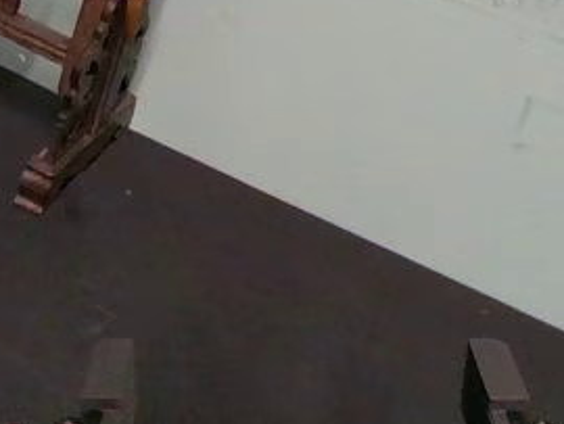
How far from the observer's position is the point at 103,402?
0.150 meters

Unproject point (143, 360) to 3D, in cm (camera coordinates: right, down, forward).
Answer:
(-5.3, 5.6, 32.1)

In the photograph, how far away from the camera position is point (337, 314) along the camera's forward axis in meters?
0.383

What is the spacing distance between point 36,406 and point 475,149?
0.231 m

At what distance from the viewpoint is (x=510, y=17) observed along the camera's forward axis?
1.199 feet

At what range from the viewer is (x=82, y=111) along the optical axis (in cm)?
36.5

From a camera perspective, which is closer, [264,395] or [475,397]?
[475,397]

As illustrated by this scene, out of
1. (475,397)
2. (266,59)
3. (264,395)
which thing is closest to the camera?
(475,397)

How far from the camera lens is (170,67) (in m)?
0.422

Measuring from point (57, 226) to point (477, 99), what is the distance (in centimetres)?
20.2

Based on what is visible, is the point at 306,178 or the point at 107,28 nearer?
the point at 107,28

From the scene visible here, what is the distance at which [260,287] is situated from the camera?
378 millimetres

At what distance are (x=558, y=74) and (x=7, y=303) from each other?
0.256 metres

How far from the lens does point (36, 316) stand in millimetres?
318

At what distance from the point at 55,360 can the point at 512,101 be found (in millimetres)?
231

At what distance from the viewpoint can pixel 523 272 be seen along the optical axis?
1.391 feet

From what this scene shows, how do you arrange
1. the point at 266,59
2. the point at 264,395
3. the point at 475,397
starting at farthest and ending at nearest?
the point at 266,59 > the point at 264,395 > the point at 475,397

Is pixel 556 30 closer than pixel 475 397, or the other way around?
pixel 475 397

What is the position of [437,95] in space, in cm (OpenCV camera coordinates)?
(7.4, -5.6, 39.2)

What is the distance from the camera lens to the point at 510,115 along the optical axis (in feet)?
1.271

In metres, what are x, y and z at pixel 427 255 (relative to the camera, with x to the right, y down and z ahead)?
(0.075, 0.022, 0.433)

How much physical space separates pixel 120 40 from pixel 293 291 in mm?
139

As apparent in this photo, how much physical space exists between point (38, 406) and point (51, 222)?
99mm
